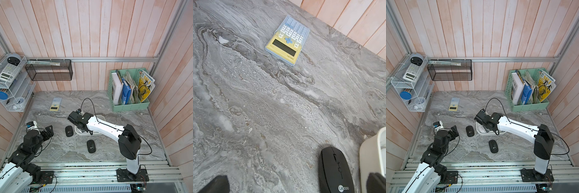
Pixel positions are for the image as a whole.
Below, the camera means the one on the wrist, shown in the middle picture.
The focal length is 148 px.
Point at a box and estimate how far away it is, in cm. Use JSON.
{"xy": [368, 150], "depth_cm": 29.0}
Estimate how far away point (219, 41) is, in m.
0.315
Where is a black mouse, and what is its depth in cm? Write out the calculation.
Pixel: (336, 179)
Opposite edges: (318, 183), (351, 176)
Size in the image = sqrt((351 - 318)**2 + (183 - 176)**2) = 34 px
Real size ~ 5.8 cm
Depth = focal length * real size / size in the image = 148 * 5.8 / 34 = 25.2 cm
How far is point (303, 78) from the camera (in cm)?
36.0
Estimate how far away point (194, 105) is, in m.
0.236
